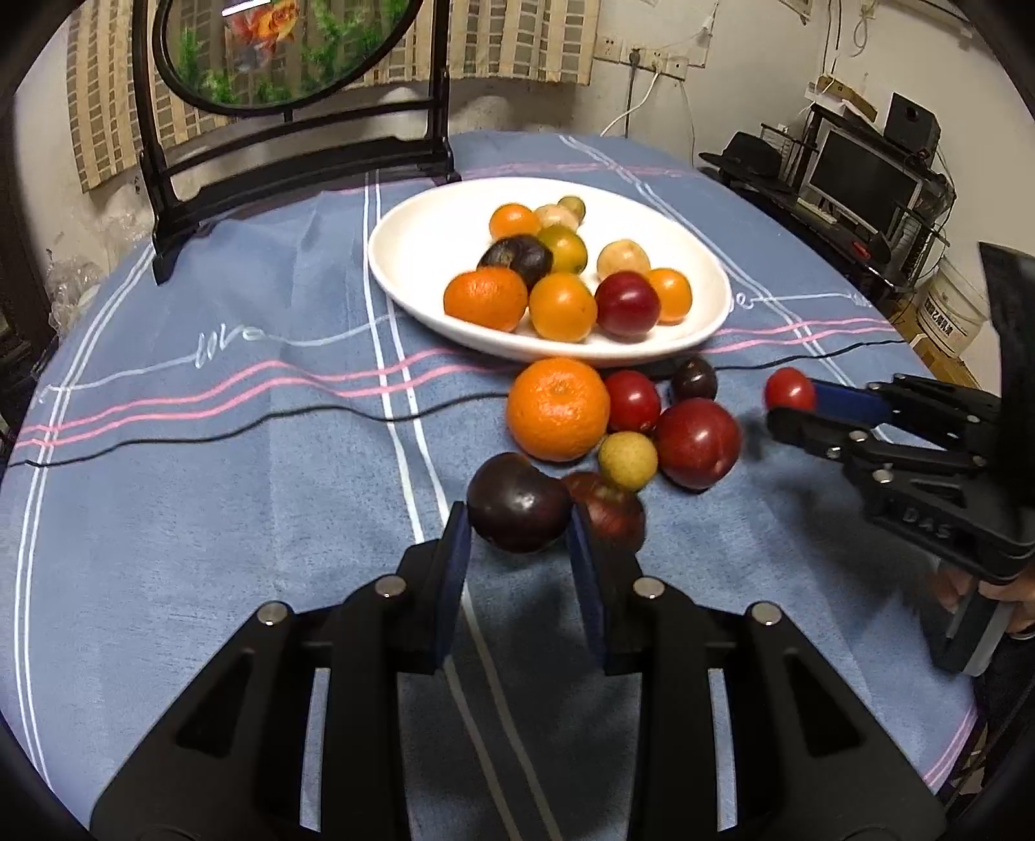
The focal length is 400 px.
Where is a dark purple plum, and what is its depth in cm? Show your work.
Location: (517, 501)
Opposite edges: (473, 477), (560, 536)
Apparent size = √((560 - 473)² + (536 - 477)²) = 105 px
Physical size ≈ 3.1 cm
Depth = focal length · physical size / apparent size = 400 · 3.1 / 105 = 11.8 cm
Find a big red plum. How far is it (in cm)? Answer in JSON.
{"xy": [697, 442], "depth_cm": 15.4}
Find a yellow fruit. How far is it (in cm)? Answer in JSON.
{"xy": [627, 461], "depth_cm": 16.3}
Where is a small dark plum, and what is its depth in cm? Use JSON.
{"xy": [694, 379], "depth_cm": 19.1}
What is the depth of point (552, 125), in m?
0.928
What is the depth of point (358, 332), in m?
0.225
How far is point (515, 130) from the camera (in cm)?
91.9
